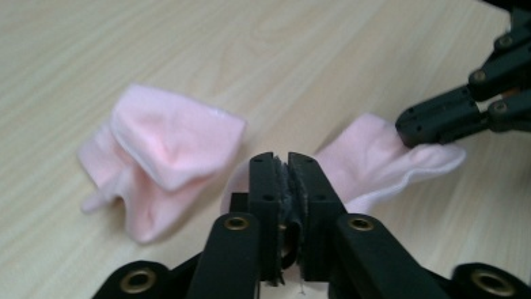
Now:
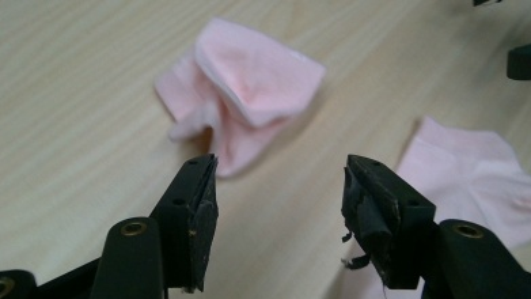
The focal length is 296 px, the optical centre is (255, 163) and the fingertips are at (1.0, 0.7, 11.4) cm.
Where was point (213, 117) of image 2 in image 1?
[125, 186]
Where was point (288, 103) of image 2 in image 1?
[208, 161]
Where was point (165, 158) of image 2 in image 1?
[86, 228]
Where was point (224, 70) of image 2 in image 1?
[144, 133]
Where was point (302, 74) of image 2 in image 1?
[221, 130]
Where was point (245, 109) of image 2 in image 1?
[159, 173]
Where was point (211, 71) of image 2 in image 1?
[125, 139]
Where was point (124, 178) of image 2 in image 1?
[41, 255]
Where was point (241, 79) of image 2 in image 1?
[161, 141]
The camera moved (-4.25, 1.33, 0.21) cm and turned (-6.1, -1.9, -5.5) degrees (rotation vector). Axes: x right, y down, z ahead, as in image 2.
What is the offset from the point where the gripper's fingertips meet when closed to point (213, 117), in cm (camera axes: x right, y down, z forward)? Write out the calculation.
In image 1: (125, 186)
Lens distortion: small
Corrected for the turn = (125, 186) rotated by (6.1, 1.9, 5.5) degrees = (137, 142)
Shift in x = 137 − 213 = -76 px
Pixels from centre = 137 − 255 = -118 px
Depth = (focal length × move right − pixels from centre × move ahead) / shift = (296 × (-4.25) − (-118) × 0.21) / (-76) = (-1258 − (-24.78)) / (-76) = -1233.22 / (-76) = 16.2 cm
Right of the camera = (x − centre x) × depth / focal length = (213 − 255) × 16.2 / 296 = -2.3 cm
Down from the camera = (y − centre y) × depth / focal length = (117 − 163) × 16.2 / 296 = -2.5 cm
From the fingertips = (right, down, depth) − fingertips = (-2.3, -2.5, 16.2) − (1.0, 0.7, 11.4) = (-3.3, -3.2, 4.8) cm
Would the fingertips close on that exact spot? no
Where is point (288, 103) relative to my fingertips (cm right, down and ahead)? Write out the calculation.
In image 1: (208, 161)
Lens distortion: small
Corrected for the turn = (208, 161) rotated by (6.1, 1.9, 5.5) degrees = (220, 125)
Shift in x = 220 − 288 = -68 px
Pixels from centre = 220 − 255 = -35 px
Depth = (focal length × move right − pixels from centre × move ahead) / shift = (296 × (-4.25) − (-35) × 0.21) / (-68) = (-1258 − (-7.35)) / (-68) = -1250.65 / (-68) = 18.4 cm
Right of the camera = (x − centre x) × depth / focal length = (288 − 255) × 18.4 / 296 = 2.1 cm
Down from the camera = (y − centre y) × depth / focal length = (103 − 163) × 18.4 / 296 = -3.7 cm
From the fingertips = (right, down, depth) − fingertips = (2.1, -3.7, 18.4) − (1.0, 0.7, 11.4) = (1.1, -4.4, 7.0) cm
Would the fingertips close on that exact spot? no
